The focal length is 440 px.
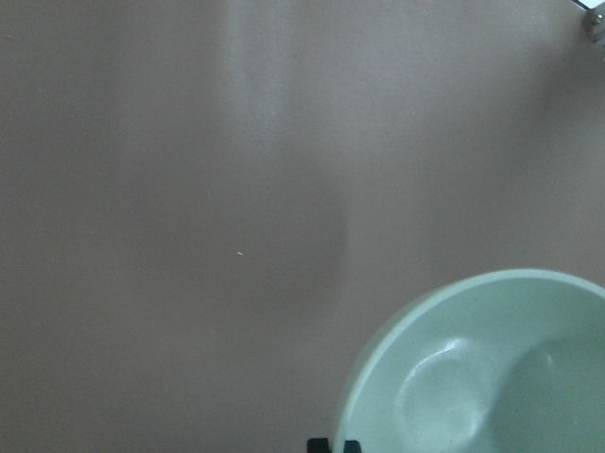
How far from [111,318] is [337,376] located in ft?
0.48

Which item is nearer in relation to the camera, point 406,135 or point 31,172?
point 31,172

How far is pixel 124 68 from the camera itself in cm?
26.8

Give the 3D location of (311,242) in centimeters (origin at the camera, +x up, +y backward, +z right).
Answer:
(-0.9, -29.4, 0.6)

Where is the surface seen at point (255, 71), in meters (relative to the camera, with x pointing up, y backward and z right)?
(0.105, -0.292, -0.031)

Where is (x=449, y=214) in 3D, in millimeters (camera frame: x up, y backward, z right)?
(11, -326, 109)

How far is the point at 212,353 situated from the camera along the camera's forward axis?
269 mm

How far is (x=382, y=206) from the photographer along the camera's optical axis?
0.31 m

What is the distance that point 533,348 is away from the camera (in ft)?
0.66

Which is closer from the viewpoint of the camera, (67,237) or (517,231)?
(67,237)

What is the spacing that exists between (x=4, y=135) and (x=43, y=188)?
0.04 metres

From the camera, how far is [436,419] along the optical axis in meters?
0.20

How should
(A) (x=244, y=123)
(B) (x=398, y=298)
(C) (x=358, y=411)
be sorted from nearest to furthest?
1. (C) (x=358, y=411)
2. (A) (x=244, y=123)
3. (B) (x=398, y=298)

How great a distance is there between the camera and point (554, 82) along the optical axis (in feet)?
1.20

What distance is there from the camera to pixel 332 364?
29.1 centimetres

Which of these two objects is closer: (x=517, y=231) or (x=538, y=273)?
(x=538, y=273)

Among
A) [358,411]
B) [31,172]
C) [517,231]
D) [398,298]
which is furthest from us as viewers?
[517,231]

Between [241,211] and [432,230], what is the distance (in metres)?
0.14

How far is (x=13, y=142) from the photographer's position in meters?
0.25

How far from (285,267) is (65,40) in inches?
7.50

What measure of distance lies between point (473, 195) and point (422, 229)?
0.05 metres

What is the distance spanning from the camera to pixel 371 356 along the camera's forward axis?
190mm

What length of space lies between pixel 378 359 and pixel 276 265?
0.12 meters
